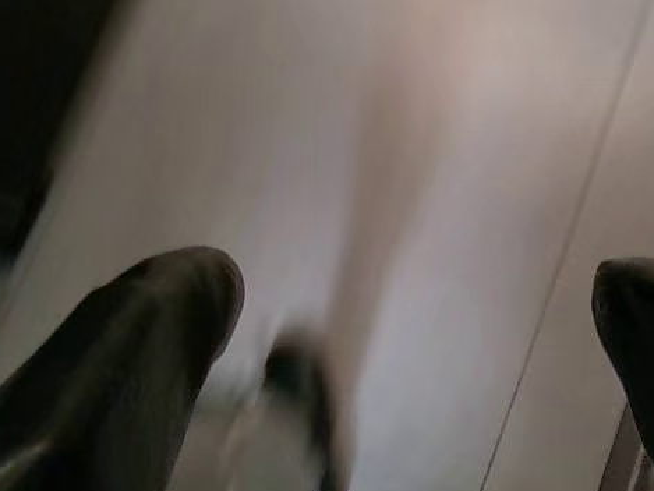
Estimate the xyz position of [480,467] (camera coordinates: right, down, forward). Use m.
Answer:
(0.165, 0.238, 0.608)

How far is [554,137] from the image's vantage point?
62.3 centimetres

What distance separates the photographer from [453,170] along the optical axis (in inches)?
25.13

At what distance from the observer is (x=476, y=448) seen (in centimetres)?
61.0

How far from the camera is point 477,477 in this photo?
60.7cm

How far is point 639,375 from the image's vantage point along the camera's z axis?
0.283 ft

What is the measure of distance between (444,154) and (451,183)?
3.6 centimetres

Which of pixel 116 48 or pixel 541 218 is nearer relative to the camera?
pixel 541 218

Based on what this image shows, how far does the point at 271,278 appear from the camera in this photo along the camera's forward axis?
2.225 feet

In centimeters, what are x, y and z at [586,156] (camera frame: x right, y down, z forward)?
(29.3, -10.0, 61.4)

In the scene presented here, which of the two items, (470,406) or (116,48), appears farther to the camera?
(116,48)

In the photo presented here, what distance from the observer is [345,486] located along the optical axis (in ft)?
2.04

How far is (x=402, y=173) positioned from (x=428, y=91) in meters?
0.10

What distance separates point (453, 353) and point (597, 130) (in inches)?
11.86

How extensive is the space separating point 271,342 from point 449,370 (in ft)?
0.66

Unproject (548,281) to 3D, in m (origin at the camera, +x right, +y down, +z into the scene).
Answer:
(0.244, 0.039, 0.609)

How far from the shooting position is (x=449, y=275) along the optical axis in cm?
62.5

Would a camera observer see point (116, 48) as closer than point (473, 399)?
No

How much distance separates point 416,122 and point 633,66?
260mm

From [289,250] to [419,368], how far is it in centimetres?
20.2

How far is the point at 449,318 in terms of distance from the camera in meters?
0.62
